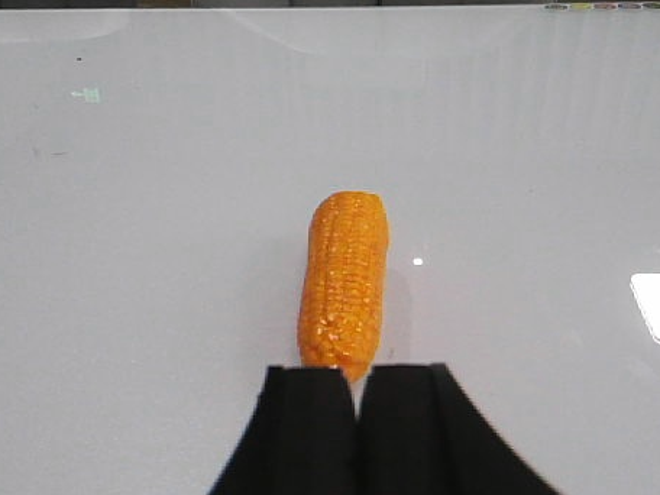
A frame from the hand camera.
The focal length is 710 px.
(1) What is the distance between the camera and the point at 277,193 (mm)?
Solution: 489 millimetres
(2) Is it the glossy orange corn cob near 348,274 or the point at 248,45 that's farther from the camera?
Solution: The point at 248,45
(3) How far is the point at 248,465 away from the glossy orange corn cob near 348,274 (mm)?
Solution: 251 millimetres
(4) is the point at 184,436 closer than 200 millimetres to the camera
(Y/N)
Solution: N
